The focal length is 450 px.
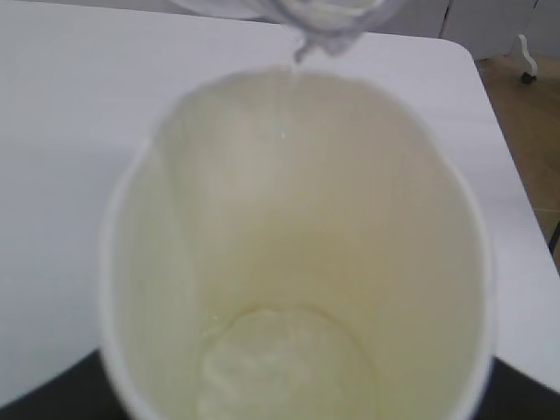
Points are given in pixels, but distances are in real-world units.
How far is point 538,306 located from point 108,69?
0.352m

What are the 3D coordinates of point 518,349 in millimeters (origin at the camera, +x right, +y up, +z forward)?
(113, -66, 220)

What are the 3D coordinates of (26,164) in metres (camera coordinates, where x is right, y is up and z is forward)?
(-0.163, 0.029, 0.293)

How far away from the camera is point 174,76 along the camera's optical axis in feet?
1.231

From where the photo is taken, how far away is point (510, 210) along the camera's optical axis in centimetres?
28.2

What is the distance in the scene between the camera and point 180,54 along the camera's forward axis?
0.401 m

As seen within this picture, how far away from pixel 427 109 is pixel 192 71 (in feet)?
0.643

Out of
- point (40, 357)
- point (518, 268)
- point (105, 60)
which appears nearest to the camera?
point (40, 357)

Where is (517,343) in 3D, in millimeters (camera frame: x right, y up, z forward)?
(113, -64, 221)

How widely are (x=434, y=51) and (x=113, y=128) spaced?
29.4 cm

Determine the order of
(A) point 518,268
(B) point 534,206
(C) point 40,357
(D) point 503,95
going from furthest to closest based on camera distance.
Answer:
(D) point 503,95, (B) point 534,206, (A) point 518,268, (C) point 40,357

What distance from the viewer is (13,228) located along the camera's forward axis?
0.257 m

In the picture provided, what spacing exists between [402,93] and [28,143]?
282mm

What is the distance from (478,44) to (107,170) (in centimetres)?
154.7

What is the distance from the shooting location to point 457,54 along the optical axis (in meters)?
0.418

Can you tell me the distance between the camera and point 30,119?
32.6 cm

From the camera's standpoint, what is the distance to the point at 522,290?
24.3cm

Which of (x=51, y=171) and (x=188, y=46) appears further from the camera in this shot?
(x=188, y=46)

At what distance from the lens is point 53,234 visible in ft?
0.837

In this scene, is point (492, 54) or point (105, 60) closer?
point (105, 60)

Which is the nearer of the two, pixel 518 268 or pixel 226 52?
pixel 518 268

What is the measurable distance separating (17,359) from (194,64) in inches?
10.60

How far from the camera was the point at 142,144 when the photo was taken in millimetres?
307
